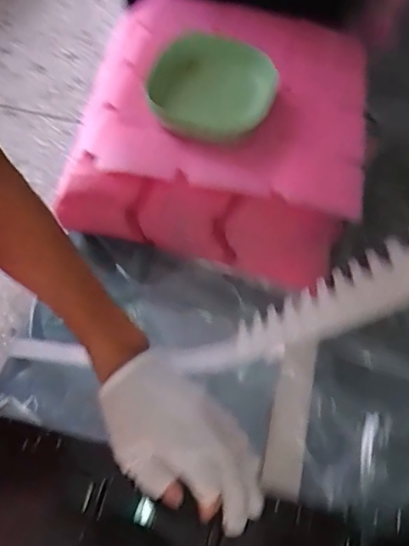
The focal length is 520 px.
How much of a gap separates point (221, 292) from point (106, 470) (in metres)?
0.242

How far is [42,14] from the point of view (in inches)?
68.41

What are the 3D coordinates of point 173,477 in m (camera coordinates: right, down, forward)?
(-0.023, 0.153, 0.402)

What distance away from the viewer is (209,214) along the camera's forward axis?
0.575 meters

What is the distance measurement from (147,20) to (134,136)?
0.203 meters

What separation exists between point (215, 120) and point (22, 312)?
94.1 cm

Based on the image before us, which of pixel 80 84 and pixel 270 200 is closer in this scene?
pixel 270 200

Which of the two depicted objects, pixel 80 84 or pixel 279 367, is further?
pixel 80 84

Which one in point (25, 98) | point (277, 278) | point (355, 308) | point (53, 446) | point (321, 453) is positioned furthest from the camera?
point (25, 98)

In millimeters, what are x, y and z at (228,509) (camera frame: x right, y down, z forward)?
(18, 177, 407)

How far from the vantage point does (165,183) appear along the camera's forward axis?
0.549 m

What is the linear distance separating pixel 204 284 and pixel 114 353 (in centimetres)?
23.0

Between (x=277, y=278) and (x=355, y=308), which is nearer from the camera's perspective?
(x=355, y=308)

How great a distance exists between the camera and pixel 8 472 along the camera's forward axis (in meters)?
0.496

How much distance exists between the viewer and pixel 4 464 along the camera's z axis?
1.636 feet

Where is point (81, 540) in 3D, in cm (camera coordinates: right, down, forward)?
(-10.8, 23.3, 47.3)

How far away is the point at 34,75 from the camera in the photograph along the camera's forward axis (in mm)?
1719

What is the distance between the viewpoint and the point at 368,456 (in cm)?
54.8

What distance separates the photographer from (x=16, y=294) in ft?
4.410

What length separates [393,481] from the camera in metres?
0.541

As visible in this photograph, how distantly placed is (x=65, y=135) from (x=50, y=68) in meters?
0.297

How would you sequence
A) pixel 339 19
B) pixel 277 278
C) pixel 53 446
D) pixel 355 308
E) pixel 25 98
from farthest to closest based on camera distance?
pixel 25 98, pixel 339 19, pixel 277 278, pixel 53 446, pixel 355 308

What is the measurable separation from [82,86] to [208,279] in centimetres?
129.4
